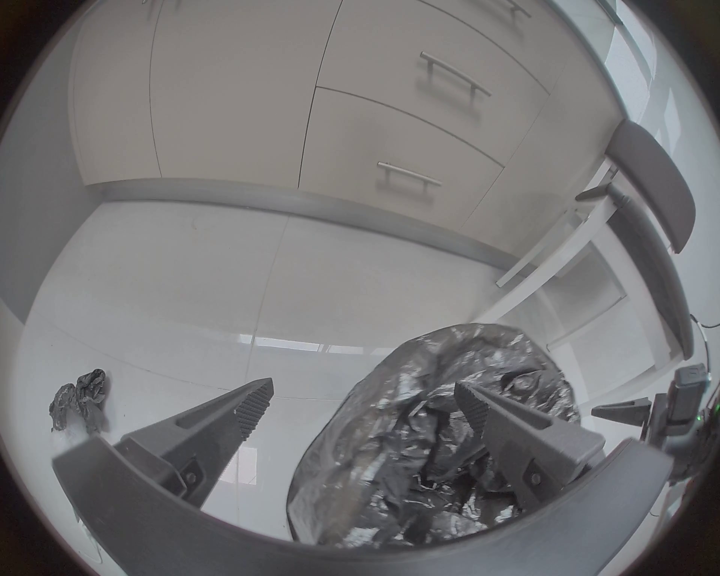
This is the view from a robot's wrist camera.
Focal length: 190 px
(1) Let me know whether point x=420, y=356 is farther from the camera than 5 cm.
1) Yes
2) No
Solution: 1) Yes
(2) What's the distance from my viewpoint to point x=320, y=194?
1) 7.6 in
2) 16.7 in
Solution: 2) 16.7 in
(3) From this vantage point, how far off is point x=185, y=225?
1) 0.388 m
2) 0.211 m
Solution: 1) 0.388 m
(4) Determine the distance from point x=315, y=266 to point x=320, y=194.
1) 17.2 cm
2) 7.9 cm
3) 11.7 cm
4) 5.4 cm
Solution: 1) 17.2 cm
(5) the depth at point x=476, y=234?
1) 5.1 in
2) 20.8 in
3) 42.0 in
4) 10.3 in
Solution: 2) 20.8 in
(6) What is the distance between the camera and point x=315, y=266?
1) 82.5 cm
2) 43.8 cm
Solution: 2) 43.8 cm
